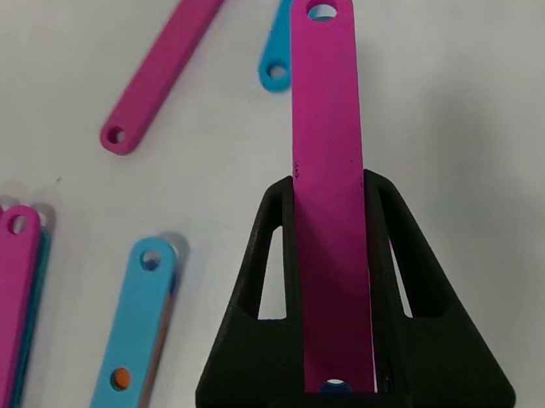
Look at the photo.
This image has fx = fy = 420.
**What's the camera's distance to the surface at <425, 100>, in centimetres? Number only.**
18.7

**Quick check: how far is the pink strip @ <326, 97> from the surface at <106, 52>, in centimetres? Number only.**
15.1

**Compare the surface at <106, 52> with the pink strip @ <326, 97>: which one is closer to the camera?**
pink strip @ <326, 97>

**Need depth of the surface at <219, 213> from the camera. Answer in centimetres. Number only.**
19.4

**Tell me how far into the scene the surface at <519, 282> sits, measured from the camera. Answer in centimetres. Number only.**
16.2

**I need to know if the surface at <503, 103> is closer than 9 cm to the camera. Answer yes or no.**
no

